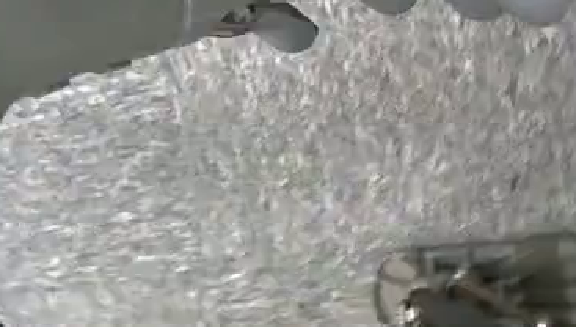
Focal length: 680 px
1. Would you say pixel (110, 283) is behind pixel (402, 128), depth-wise, from the camera's view? Answer yes or no.
yes
2. Could you figure out which of pixel (327, 233) and pixel (107, 134) is farther away?
pixel (107, 134)
3. the depth at pixel (272, 236)?
roughly 0.888 m
4. Can you tell how far pixel (58, 198) is from the camera?
roughly 1.053 m
5. What's the depth to pixel (94, 156)?
roughly 1.011 m
